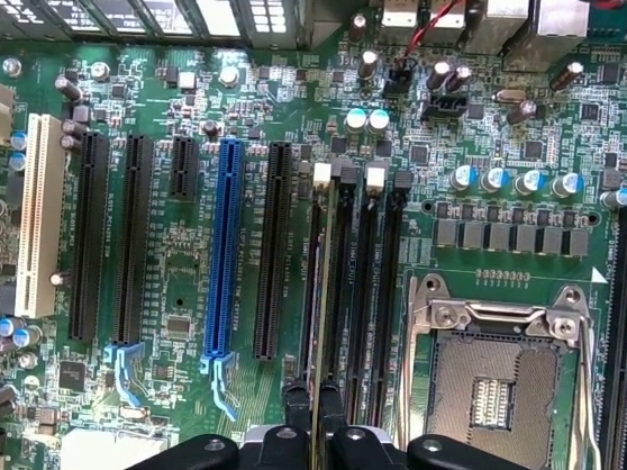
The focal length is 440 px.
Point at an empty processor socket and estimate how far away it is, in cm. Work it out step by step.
Location: (490, 388)
Edge pixels: (432, 392), (552, 406)
Size in pixels = √((552 − 432)² + (406 − 392)²) = 121 px
Real size ≈ 4.9 cm
Depth = focal length × real size / size in pixels = 440 × 4.9 / 121 = 17.8 cm
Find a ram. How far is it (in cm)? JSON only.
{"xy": [319, 292], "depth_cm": 18.9}
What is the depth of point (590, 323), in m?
0.18
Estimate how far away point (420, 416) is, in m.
0.19
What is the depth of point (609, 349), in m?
0.18
